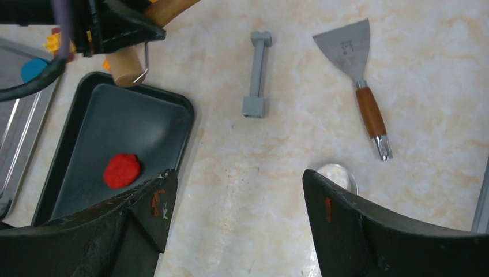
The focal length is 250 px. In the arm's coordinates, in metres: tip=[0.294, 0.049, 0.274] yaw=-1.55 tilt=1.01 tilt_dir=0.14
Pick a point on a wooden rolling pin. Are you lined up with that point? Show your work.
Wooden rolling pin: pixel (162, 15)
Going straight down, the gripper lands at: (269, 173)
Gap right in the picture ≈ -0.117 m
Gap up in the picture ≈ 0.188 m
Picture right, in the arm's axes = (cos(yaw), sin(yaw)) = (cos(-1.55), sin(-1.55)) = (0.021, -1.000)
Picture up, in the arm's axes = (-sin(yaw), cos(yaw)) = (1.000, 0.021)
Move = gap right · picture right + gap up · picture up = -0.117 · (0.021, -1.000) + 0.188 · (1.000, 0.021) = (0.186, 0.121) m
Goal = tip + move = (0.294, 0.049) + (0.186, 0.121) = (0.480, 0.170) m
Distance to move = √(0.186² + 0.121²) = 0.222 m
Lined up (within 0.02 m)? 0.222 ≥ 0.02, so no
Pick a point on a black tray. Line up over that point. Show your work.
Black tray: pixel (133, 120)
Going straight down, the gripper lands at: (269, 173)
Gap right in the picture ≈ -0.249 m
Gap up in the picture ≈ 0.094 m
Picture right, in the arm's axes = (cos(yaw), sin(yaw)) = (cos(-1.55), sin(-1.55)) = (0.021, -1.000)
Picture up, in the arm's axes = (-sin(yaw), cos(yaw)) = (1.000, 0.021)
Move = gap right · picture right + gap up · picture up = -0.249 · (0.021, -1.000) + 0.094 · (1.000, 0.021) = (0.089, 0.251) m
Goal = tip + move = (0.294, 0.049) + (0.089, 0.251) = (0.383, 0.300) m
Distance to move = √(0.089² + 0.251²) = 0.266 m
Lined up to begin with (within 0.02 m)? 0.266 ≥ 0.02, so no
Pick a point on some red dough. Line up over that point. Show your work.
Red dough: pixel (123, 169)
Going straight down, the gripper lands at: (269, 173)
Gap right in the picture ≈ -0.256 m
Gap up in the picture ≈ 0.004 m
Picture right, in the arm's axes = (cos(yaw), sin(yaw)) = (cos(-1.55), sin(-1.55)) = (0.021, -1.000)
Picture up, in the arm's axes = (-sin(yaw), cos(yaw)) = (1.000, 0.021)
Move = gap right · picture right + gap up · picture up = -0.256 · (0.021, -1.000) + 0.004 · (1.000, 0.021) = (-0.001, 0.256) m
Goal = tip + move = (0.294, 0.049) + (-0.001, 0.256) = (0.293, 0.305) m
Distance to move = √((-0.001)² + 0.256²) = 0.256 m
Lined up to begin with (within 0.02 m)? 0.256 ≥ 0.02, so no
